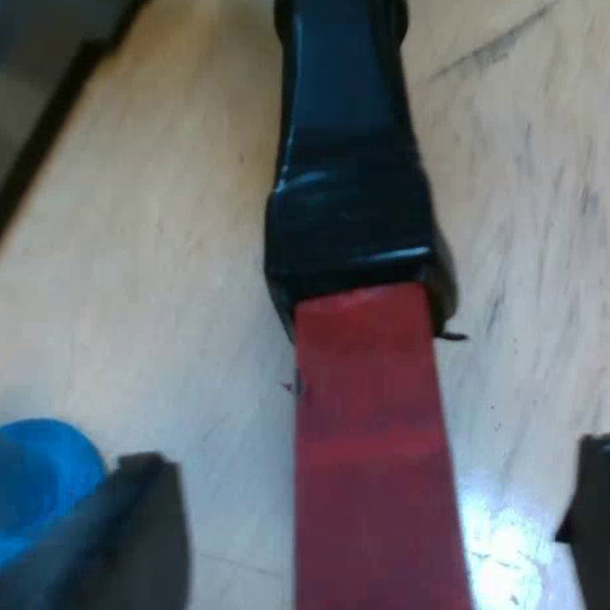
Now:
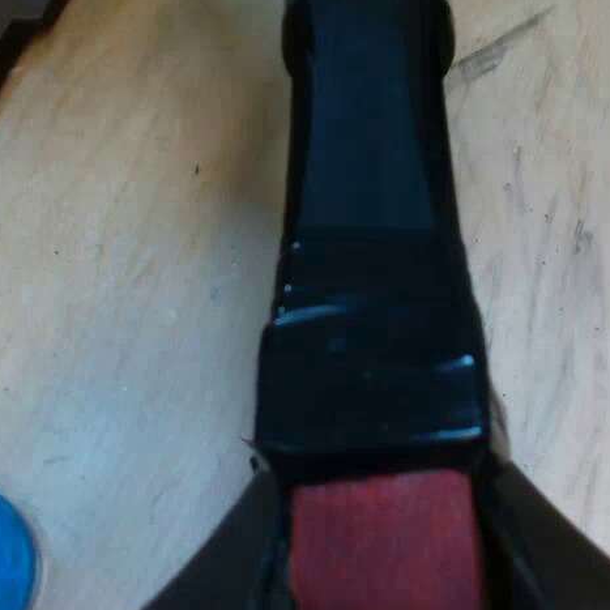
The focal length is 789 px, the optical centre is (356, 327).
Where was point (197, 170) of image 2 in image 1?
[241, 158]
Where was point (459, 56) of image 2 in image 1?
[472, 47]
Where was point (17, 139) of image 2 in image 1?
[90, 139]
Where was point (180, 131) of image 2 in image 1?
[227, 126]
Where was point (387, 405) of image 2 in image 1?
moved
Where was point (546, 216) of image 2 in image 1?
[554, 182]
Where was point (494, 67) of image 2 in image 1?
[506, 54]
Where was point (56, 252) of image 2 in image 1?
[123, 232]
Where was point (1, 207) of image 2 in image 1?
[77, 196]
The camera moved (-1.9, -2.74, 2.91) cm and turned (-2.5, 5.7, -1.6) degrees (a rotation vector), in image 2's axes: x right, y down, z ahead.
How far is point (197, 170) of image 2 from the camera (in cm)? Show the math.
Match in image 1: (241, 158)
Lens distortion: small
Without the rotation = (241, 158) rotated by (2.5, -5.7, 1.6) degrees = (163, 114)
Disparity in y = 114 - 170 = -56 px
Pixels from centre = 114 - 327 = -213 px
Depth = (focal length * move down - pixels from centre * move ahead) / disparity = (789 * (-2.74) - (-213) * 2.91) / (-56) = (-2161.86 - (-619.83)) / (-56) = -1542.03 / (-56) = 27.5 cm
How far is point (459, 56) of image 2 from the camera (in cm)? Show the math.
Match in image 1: (472, 47)
Lens distortion: small
Without the rotation = (472, 47) rotated by (2.5, -5.7, 1.6) degrees = (402, 13)
Disparity in x = 402 - 459 = -57 px
Pixels from centre = 402 - 356 = 46 px
Depth = (focal length * move right - pixels from centre * move ahead) / disparity = (789 * (-1.9) - 46 * 2.91) / (-57) = (-1499.1 - 133.86) / (-57) = -1632.96 / (-57) = 28.6 cm
